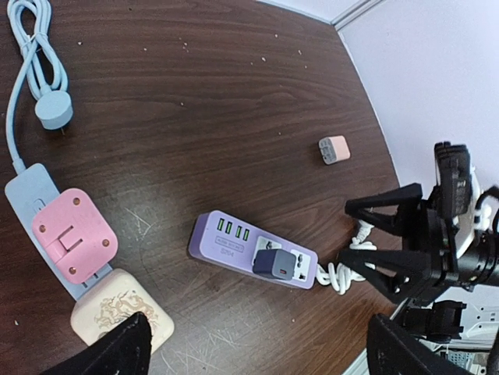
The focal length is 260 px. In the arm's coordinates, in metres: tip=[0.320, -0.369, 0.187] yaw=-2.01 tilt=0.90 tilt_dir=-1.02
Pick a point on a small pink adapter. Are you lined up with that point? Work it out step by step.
Small pink adapter: pixel (76, 237)
Going straight down, the gripper lands at: (155, 290)
Gap right in the picture ≈ -0.077 m
Gap up in the picture ≈ 0.040 m
Picture right, in the arm's axes = (cos(yaw), sin(yaw)) = (cos(-2.01), sin(-2.01)) = (-0.425, -0.905)
Picture up, in the arm's axes = (-sin(yaw), cos(yaw)) = (0.905, -0.425)
Move = gap right * picture right + gap up * picture up = -0.077 * (-0.425, -0.905) + 0.040 * (0.905, -0.425) = (0.069, 0.053) m
Goal = tip + move = (0.320, -0.369) + (0.069, 0.053) = (0.389, -0.316) m
Length of the move = sqrt(0.069^2 + 0.053^2) = 0.087 m
Lined up (within 0.02 m)? 0.087 >= 0.02, so no
